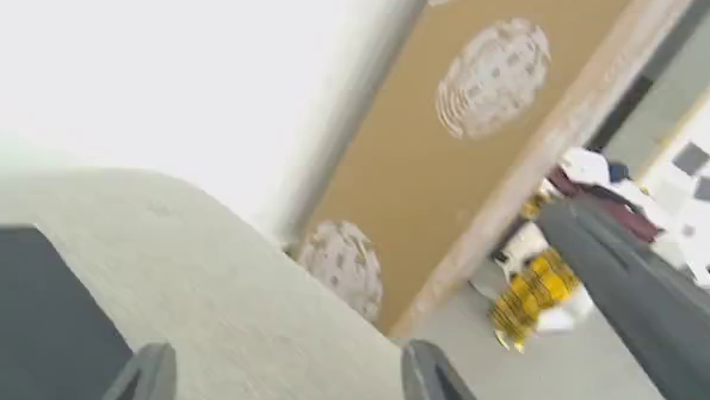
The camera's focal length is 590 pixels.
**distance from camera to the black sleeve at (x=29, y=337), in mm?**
286 mm

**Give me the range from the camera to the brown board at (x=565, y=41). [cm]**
76.5 cm

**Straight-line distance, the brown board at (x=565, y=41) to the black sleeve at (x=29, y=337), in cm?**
69.1 cm

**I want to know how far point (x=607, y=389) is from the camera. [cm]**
132.1 cm

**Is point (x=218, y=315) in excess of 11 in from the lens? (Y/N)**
Y

